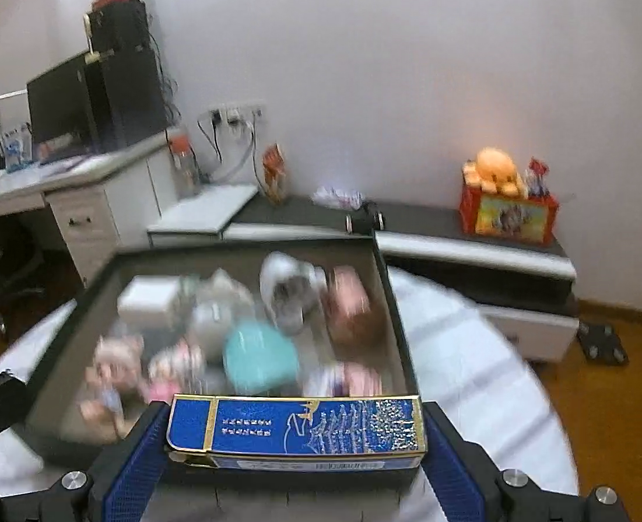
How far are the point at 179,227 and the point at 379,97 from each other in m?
0.840

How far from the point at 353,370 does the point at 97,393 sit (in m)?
0.188

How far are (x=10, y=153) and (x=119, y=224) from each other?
56.20 inches

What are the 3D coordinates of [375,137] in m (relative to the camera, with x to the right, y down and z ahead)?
(0.203, -0.457, 1.269)

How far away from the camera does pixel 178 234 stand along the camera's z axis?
1.179 meters

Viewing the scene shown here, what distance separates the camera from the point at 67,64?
1105 millimetres

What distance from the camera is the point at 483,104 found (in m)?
1.112

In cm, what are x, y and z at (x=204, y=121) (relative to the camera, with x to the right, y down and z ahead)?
(-45.5, -58.2, 133.9)

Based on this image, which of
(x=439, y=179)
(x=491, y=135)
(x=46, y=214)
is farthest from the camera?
(x=46, y=214)

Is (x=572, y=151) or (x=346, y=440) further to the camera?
(x=572, y=151)

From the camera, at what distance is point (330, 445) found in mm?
87

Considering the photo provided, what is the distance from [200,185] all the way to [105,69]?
0.660 metres

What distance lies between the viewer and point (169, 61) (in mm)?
1221

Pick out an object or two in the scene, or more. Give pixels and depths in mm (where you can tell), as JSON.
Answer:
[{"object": "dark tray", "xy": [395, 299]}, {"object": "blue box", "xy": [298, 430], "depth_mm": 90}]

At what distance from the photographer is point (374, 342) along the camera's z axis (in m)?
0.291

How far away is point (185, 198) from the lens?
1.397m

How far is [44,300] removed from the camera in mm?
1577
